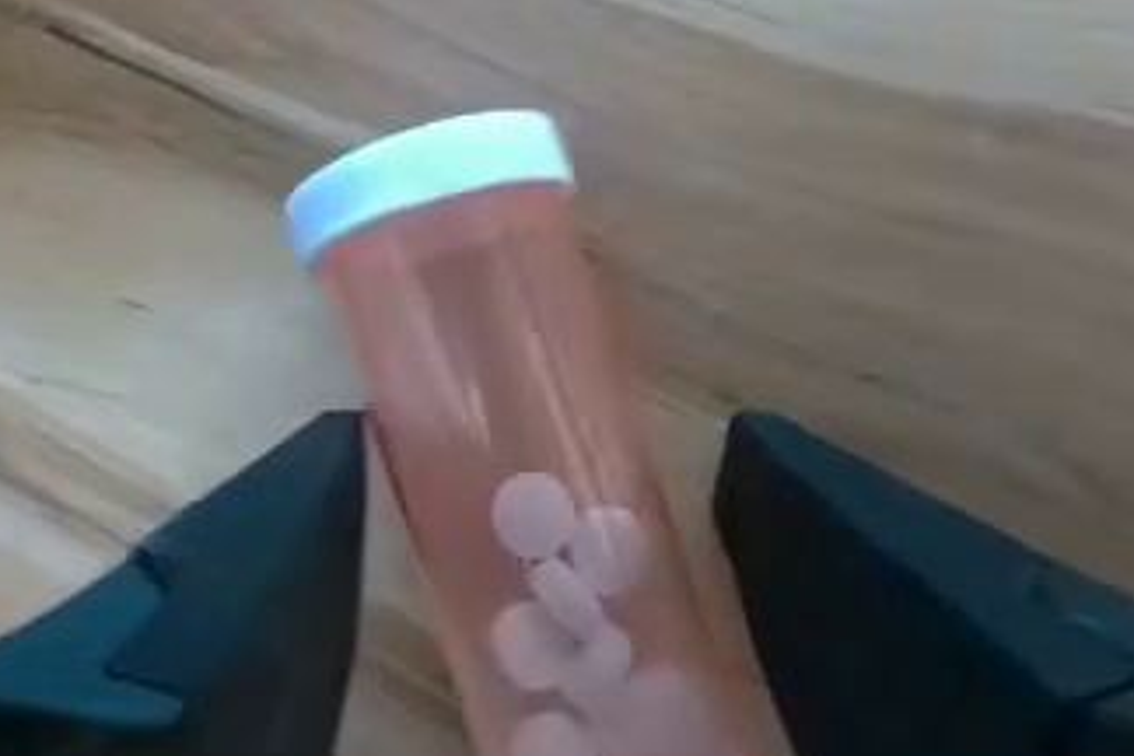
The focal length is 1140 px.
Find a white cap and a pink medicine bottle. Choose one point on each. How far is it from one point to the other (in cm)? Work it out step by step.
White cap: pixel (481, 152), depth ~ 9.8 cm
Pink medicine bottle: pixel (435, 232), depth ~ 9.7 cm
Gap across the image ~ 0.8 cm
Depth gap = 9.8 - 9.7 = 0.1 cm
Straight-line distance = sqrt(gap across the image**2 + depth gap**2) = sqrt(0.8**2 + 0.1**2) = 0.8 cm
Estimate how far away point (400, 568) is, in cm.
11.8
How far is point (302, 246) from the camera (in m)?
0.103
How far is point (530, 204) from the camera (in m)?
0.098
